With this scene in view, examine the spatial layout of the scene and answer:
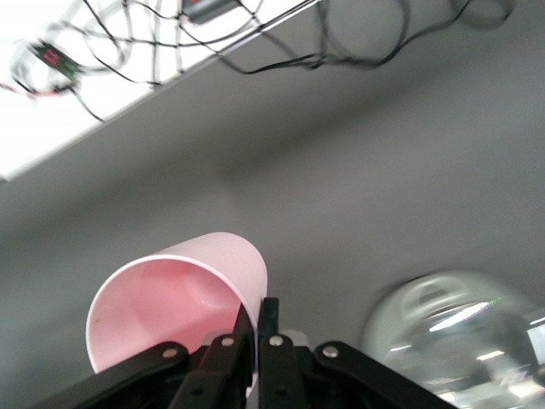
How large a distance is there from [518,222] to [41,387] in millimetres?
911

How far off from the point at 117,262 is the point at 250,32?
0.46 metres

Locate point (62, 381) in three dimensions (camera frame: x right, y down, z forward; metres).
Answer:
(-0.412, 0.340, 0.633)

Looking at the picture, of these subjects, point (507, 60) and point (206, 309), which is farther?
point (507, 60)

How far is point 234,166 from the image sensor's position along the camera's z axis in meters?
0.56

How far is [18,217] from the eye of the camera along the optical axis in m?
0.61

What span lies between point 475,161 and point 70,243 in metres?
0.71

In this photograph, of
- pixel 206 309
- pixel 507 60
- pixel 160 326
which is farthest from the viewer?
pixel 507 60

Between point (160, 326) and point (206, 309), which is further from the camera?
point (206, 309)

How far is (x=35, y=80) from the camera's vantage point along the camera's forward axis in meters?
0.58

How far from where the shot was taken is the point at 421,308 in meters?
0.43

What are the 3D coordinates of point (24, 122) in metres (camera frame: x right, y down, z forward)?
(-0.455, -0.151, 0.592)

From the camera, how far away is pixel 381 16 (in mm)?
509

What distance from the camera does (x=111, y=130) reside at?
0.57 m

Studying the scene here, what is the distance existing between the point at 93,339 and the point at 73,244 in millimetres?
545

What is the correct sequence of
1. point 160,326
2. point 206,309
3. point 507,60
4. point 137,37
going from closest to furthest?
1. point 160,326
2. point 206,309
3. point 507,60
4. point 137,37

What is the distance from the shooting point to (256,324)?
0.450 feet

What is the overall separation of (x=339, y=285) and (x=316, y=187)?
6.69 inches

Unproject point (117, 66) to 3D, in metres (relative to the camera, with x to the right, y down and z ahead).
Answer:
(-0.270, -0.239, 0.562)

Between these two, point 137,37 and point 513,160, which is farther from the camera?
point 137,37

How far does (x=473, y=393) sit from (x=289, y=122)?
443 millimetres

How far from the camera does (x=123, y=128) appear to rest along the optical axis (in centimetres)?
57.2

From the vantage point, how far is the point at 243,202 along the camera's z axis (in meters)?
0.56
